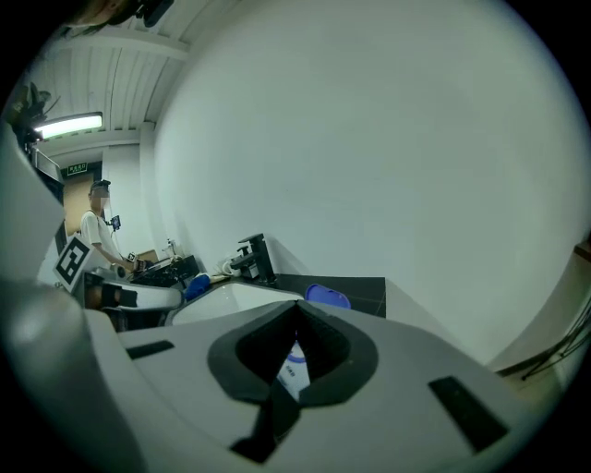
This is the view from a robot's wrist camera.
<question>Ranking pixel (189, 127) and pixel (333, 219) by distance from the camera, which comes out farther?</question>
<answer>Pixel (189, 127).</answer>
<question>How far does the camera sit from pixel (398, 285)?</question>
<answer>Approximately 334 millimetres.</answer>
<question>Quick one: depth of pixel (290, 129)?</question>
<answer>Approximately 378 millimetres.</answer>
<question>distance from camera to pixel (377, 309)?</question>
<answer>Approximately 252 millimetres.</answer>
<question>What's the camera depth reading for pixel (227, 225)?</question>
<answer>Approximately 648 millimetres.</answer>
